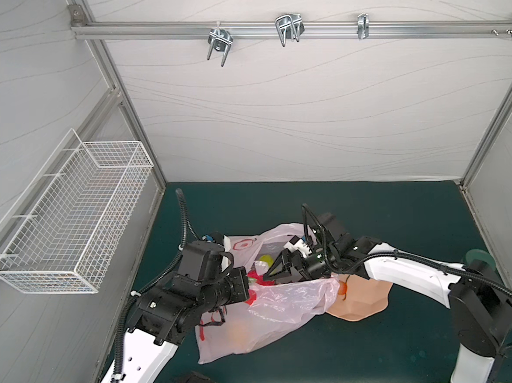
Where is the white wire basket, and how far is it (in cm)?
(83, 201), 75.4 cm
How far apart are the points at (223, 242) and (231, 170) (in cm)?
62.1
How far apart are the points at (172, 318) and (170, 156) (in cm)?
86.4
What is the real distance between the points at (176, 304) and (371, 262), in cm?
35.0
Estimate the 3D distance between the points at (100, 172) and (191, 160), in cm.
41.0
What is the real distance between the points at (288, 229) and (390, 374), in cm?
44.8
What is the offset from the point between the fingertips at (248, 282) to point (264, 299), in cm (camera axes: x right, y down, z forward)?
4.0, 3.4, -2.0
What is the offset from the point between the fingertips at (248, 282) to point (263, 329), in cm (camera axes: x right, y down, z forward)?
3.9, 9.8, -2.6
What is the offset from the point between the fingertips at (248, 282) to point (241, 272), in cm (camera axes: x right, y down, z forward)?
0.4, -4.3, -10.4
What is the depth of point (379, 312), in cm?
84.5
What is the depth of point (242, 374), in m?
0.838
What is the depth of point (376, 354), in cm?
83.7
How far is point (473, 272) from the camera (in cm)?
50.7
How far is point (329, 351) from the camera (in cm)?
84.3
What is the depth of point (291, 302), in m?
0.706
